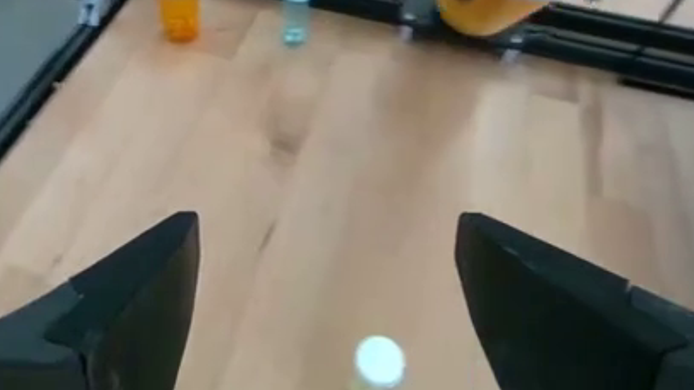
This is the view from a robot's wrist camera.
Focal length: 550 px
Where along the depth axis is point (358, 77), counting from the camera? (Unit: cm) 53
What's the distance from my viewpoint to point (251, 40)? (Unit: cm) 54
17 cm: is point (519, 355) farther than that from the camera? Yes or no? no
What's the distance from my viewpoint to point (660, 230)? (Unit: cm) 47
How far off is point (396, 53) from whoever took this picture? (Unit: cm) 56
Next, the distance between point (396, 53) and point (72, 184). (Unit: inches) 13
